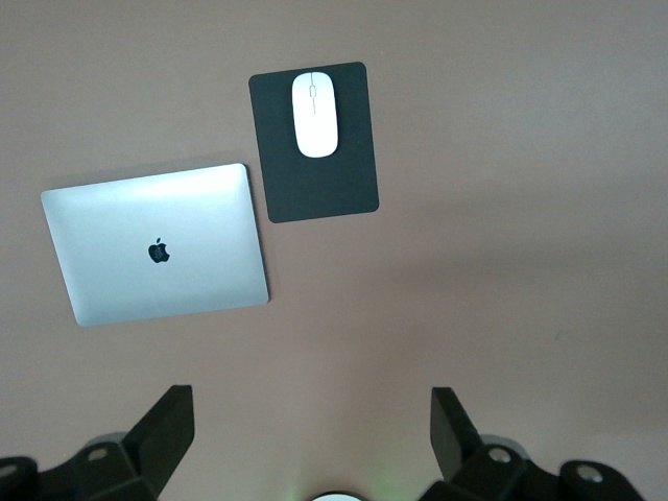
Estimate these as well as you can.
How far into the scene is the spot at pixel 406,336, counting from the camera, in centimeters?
Somewhere near 64cm.
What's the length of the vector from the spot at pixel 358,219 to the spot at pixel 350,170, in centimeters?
About 7cm, straight-line.
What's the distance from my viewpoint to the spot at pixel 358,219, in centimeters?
Around 60cm.
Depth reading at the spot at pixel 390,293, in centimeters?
The depth is 62cm.
